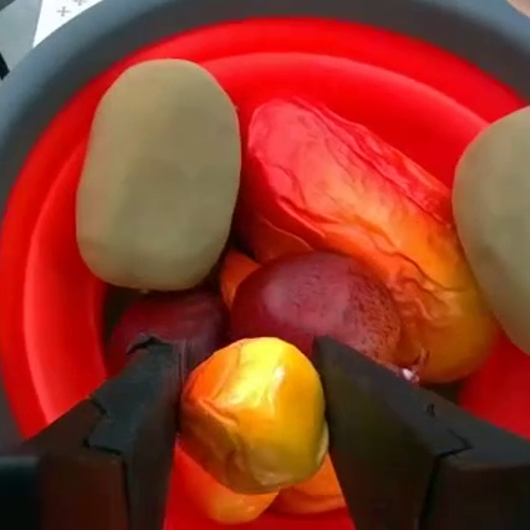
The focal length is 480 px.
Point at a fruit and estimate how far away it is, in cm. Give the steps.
Position in the image: (158, 186)
Edge pixels: (136, 288), (185, 62)
Size in the image = sqrt((185 - 136)^2 + (288 - 62)^2) = 231 px
Physical size ≈ 6.5 cm
Depth = focal length * physical size / size in the image = 480 * 6.5 / 231 = 13.5 cm
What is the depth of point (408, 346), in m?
0.13
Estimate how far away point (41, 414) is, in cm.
12.1
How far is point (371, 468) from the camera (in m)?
0.08
